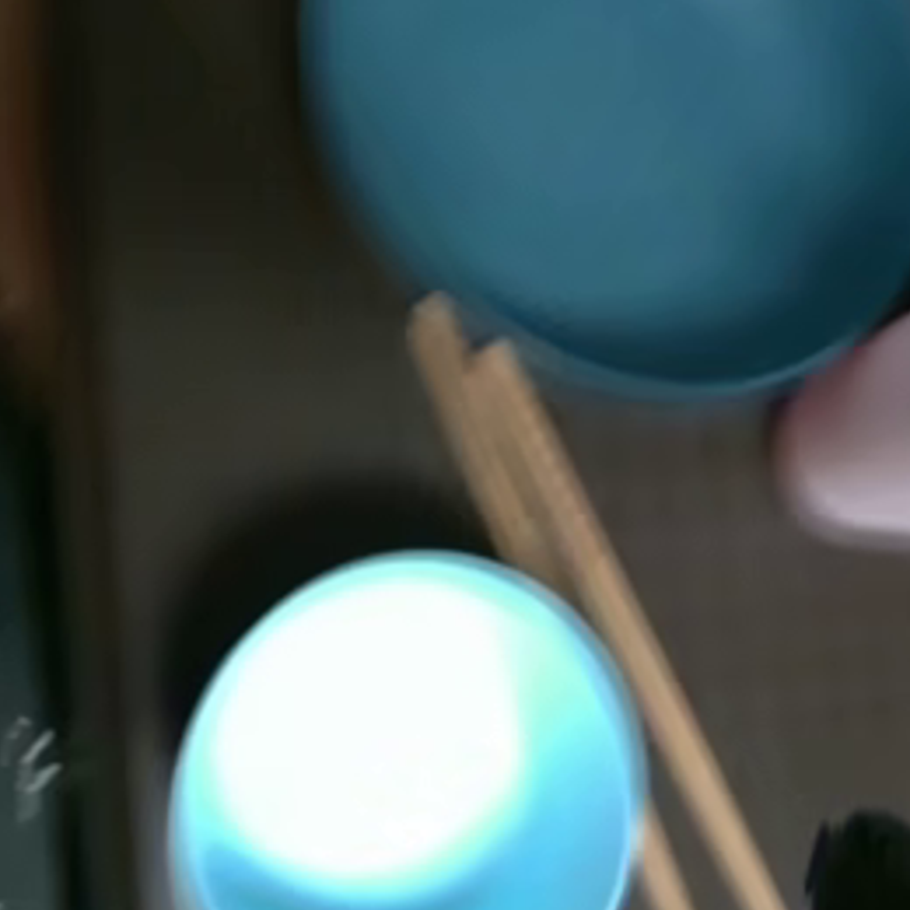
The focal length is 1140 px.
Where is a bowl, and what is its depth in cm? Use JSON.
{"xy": [407, 785], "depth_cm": 32.8}
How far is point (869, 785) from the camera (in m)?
0.371
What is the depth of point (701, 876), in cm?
35.2
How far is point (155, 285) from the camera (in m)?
0.329
